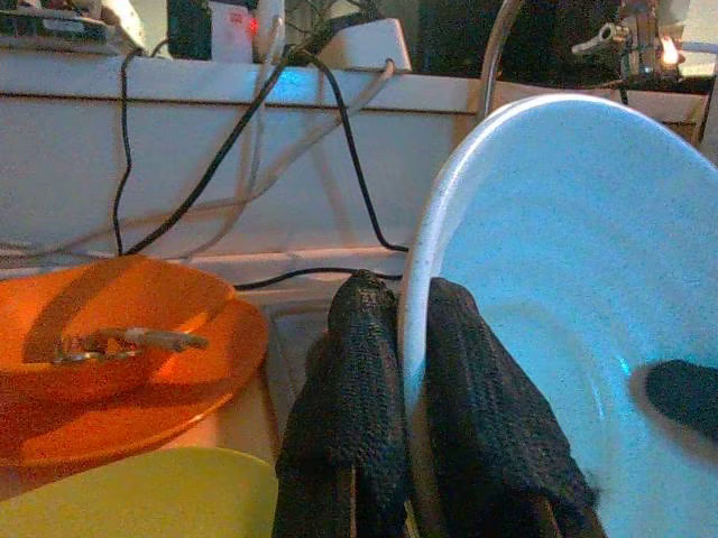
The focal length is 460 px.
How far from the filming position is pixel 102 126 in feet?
1.34

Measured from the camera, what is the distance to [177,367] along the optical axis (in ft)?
1.13

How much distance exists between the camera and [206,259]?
486 millimetres

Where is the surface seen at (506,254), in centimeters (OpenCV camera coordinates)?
(4.6, -0.6, 14.6)

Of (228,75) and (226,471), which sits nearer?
(226,471)

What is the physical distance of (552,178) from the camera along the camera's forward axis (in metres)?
0.14

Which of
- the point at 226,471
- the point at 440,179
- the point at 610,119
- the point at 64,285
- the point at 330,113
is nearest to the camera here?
the point at 440,179

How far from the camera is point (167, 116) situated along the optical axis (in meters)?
0.42

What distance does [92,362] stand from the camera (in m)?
0.23

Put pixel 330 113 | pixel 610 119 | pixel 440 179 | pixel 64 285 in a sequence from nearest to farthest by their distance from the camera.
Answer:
pixel 440 179, pixel 610 119, pixel 64 285, pixel 330 113

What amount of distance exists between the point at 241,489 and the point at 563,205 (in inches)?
7.89

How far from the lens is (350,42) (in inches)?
17.16

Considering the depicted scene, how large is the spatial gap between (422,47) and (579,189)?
46.3 centimetres

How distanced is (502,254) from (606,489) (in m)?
0.08

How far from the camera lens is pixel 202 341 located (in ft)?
0.81

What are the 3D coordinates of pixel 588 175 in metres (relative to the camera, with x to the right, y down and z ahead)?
(0.070, -0.030, 0.139)

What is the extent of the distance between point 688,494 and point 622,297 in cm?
6.4

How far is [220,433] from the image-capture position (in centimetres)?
28.9

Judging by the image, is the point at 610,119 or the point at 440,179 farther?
the point at 610,119

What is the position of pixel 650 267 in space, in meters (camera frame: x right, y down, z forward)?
(0.099, -0.002, 0.156)

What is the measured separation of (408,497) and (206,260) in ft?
1.50

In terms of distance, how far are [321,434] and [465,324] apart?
2.8cm
